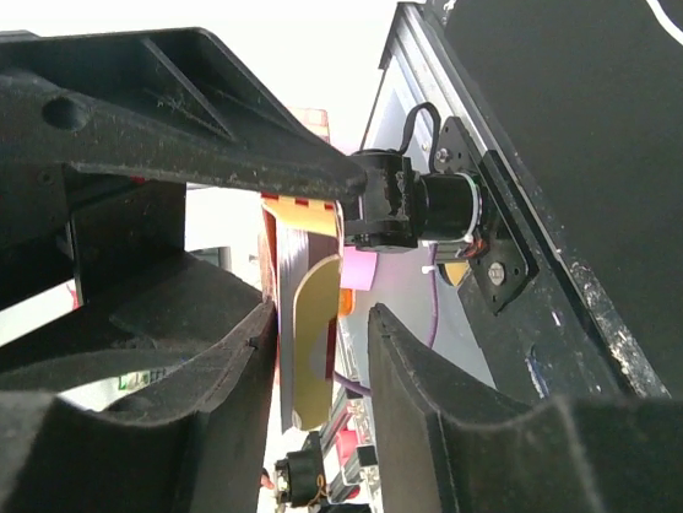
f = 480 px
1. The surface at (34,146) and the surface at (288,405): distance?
roughly 9.7 cm
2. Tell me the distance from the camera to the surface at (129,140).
roughly 12.0 cm
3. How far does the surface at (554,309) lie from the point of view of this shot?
roughly 36.2 cm
